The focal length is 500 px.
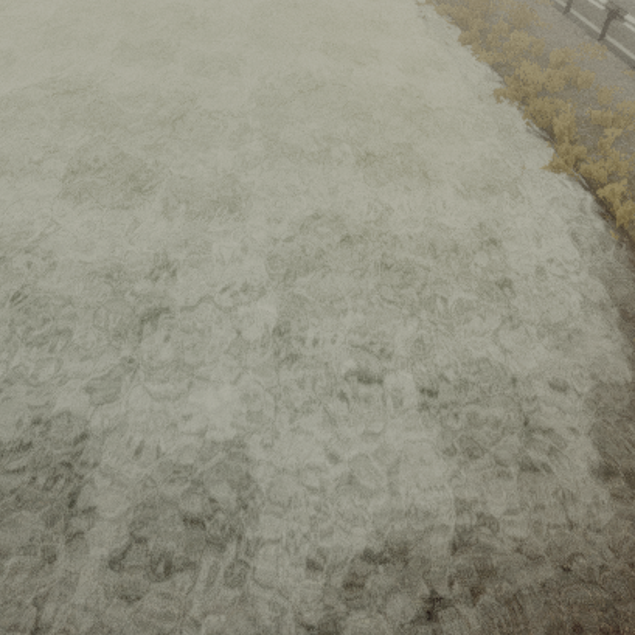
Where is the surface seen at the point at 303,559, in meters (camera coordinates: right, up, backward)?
(-0.09, -2.33, -5.25)

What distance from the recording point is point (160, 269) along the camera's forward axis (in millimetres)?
7771

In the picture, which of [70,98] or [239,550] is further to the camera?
[70,98]

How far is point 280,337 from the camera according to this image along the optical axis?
694 centimetres

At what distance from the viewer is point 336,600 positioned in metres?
5.02

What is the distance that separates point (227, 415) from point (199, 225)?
3551mm

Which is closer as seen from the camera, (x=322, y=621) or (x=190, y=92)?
(x=322, y=621)

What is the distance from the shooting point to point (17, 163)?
31.1ft

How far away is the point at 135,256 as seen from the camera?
7.94 m

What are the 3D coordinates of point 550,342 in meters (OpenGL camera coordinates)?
(3.28, -0.33, -6.71)

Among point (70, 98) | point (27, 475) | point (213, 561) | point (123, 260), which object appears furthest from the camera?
point (70, 98)

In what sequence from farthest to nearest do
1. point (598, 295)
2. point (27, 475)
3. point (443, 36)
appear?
point (443, 36) > point (598, 295) > point (27, 475)

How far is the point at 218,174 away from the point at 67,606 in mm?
6732

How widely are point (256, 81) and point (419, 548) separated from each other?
10616 mm

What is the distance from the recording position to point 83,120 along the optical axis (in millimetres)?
10478

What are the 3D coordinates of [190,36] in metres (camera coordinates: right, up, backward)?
(-3.43, 7.69, -13.23)

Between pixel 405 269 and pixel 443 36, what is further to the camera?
pixel 443 36

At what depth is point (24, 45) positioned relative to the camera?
12.7m

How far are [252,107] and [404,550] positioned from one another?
933cm

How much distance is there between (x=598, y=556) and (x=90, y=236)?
8053mm

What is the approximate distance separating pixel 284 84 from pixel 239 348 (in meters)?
7.70

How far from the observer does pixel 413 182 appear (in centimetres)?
920

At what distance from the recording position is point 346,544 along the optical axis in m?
5.31
